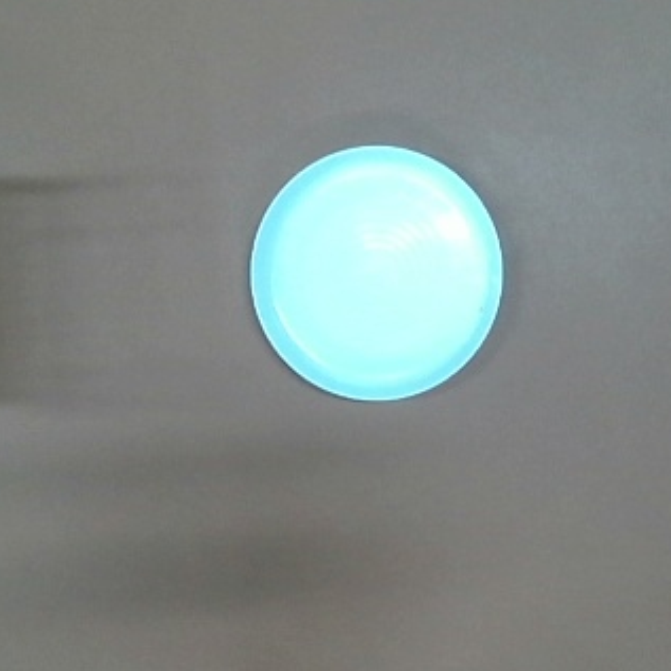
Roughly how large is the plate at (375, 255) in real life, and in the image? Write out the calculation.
Actual size ≈ 18.5 cm
Edge pixels: (376, 147), (376, 399)
Apparent size = 399 − 147 = 252 px
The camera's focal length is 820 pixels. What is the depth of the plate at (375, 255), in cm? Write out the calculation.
Distance from the camera = focal length × actual size / apparent size = 820 × 18.5 / 252 = 60.2 cm
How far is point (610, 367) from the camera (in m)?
0.623
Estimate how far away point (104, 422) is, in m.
0.639
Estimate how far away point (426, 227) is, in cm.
60.9
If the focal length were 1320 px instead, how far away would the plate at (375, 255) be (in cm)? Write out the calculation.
Distance from the camera = focal length × actual size / apparent size = 1320 × 18.5 / 252 = 96.9 cm
